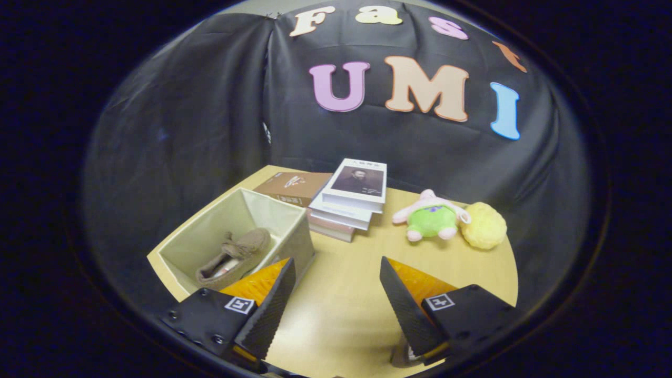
Check if the brown box-like book at (292, 188) is closer to camera than the yellow fluffy ball at (484, 226).
nope

In the actual world, the open beige fabric storage box at (295, 235) is how far from the brown box-like book at (292, 188)? (in cm) A rough figure will do. Don't use digits.
thirty-one centimetres

Compute the depth of the surface at (363, 214) in camera coordinates. (in cm) A rough figure will do. Don't use digits.
forty-three centimetres

Figure out whether the surface at (394, 116) or the table at (346, 294) is nearer the camera.
the table at (346, 294)

Tell me the distance between the table at (346, 294) and the yellow fluffy ball at (484, 226). (in cm) A rough figure will do. Don't use digits.
forty-four centimetres

Is the open beige fabric storage box at (295, 235) in front of the surface at (208, 133), as seen from the camera?
yep

